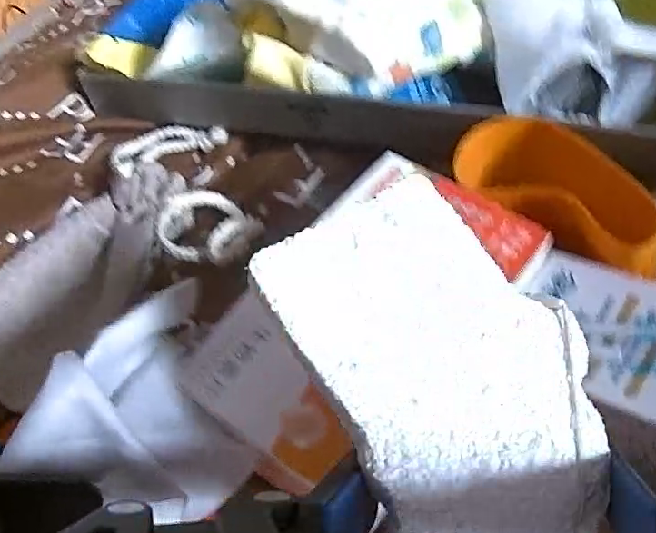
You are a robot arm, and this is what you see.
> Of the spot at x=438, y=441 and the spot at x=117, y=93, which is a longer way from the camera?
The spot at x=117, y=93.
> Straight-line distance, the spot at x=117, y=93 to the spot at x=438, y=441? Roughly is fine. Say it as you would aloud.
Three hundred twenty-eight millimetres.
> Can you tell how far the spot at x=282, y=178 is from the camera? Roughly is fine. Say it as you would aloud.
Three hundred fifty-five millimetres.
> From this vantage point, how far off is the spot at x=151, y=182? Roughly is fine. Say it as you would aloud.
Three hundred twenty millimetres.
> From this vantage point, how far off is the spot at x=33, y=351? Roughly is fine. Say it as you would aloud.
Two hundred seventy-nine millimetres.
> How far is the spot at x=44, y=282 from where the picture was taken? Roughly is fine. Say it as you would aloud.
Two hundred ninety-eight millimetres.
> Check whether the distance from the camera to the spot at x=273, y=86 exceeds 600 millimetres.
No.
